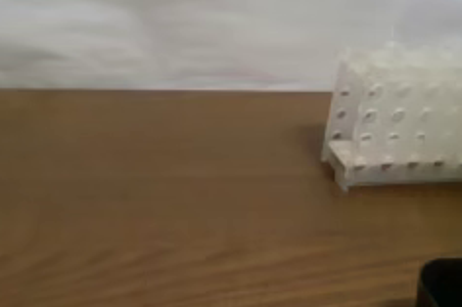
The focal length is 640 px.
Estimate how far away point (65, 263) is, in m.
0.387
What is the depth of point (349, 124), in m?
0.461
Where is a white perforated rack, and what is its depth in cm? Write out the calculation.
Location: (447, 116)
Edge pixels: (445, 50), (452, 179)
Size in the image = √((452 − 445)² + (179 − 50)²) = 129 px
True size ≈ 9.8 cm
Depth = focal length × true size ÷ size in the image = 640 × 9.8 ÷ 129 = 48.6 cm
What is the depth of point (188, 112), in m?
0.583
